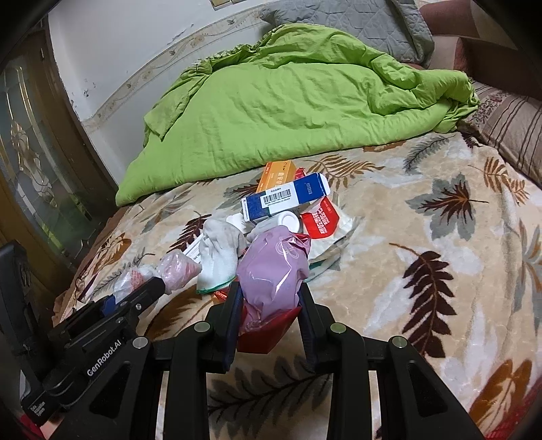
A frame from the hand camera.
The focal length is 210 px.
Estimate the purple bag's real width, not how big it looks in the image. Answer in centimetres. Return JSON.
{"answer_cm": 3.6}
Find the distance between the blue-and-white box and the camera. Answer in centimetres. Return JSON.
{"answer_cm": 26.6}
Estimate depth: the leaf-patterned blanket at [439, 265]. Answer in centimetres. Return JSON.
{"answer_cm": 16.3}
Say how far the leaf-patterned blanket at [439, 265] is from the blue-and-white box at [270, 202]. Answer in centimetres. Return JSON.
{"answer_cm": 22.0}
